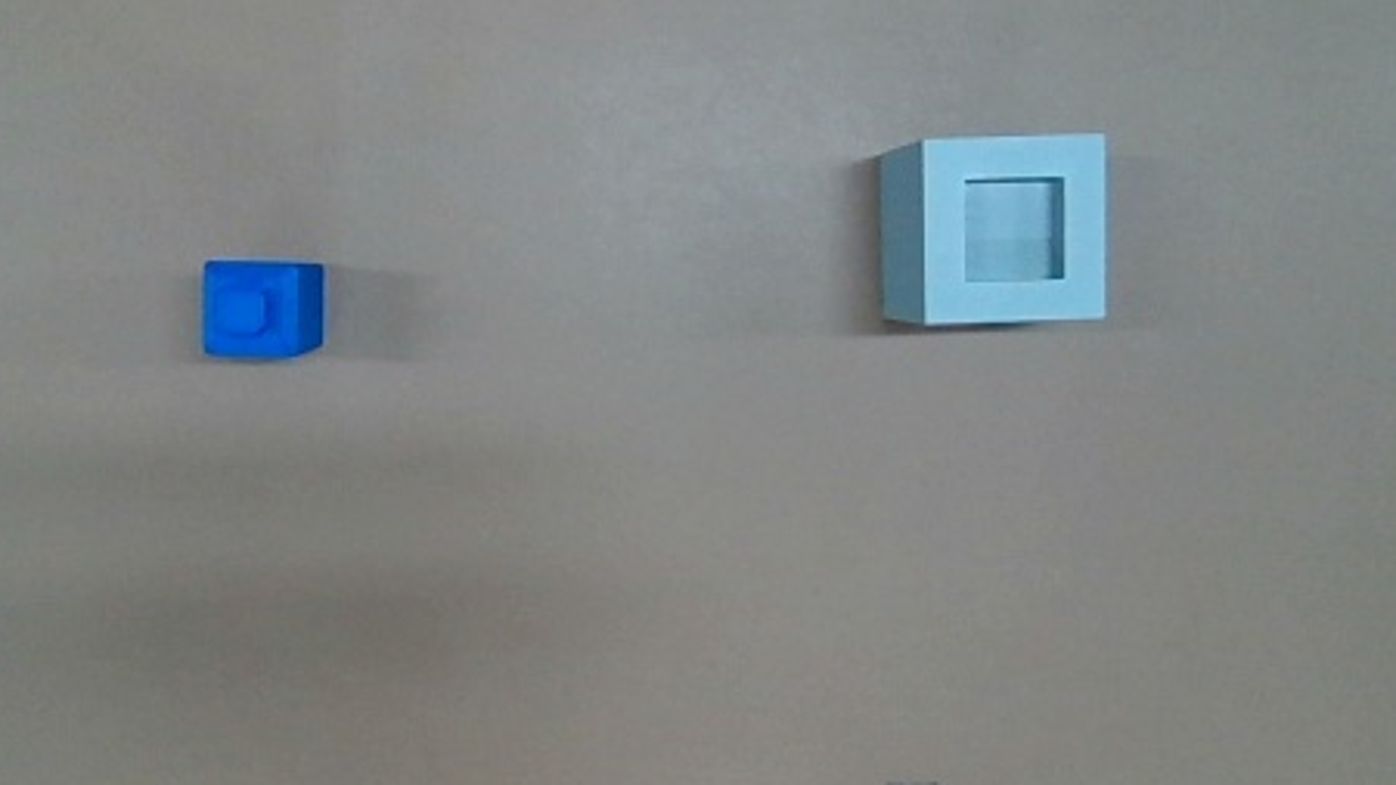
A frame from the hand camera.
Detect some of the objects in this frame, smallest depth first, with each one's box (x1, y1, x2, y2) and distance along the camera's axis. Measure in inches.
small blue block: [202, 261, 326, 360]; 22.7 in
light blue square block: [881, 133, 1107, 326]; 23.0 in

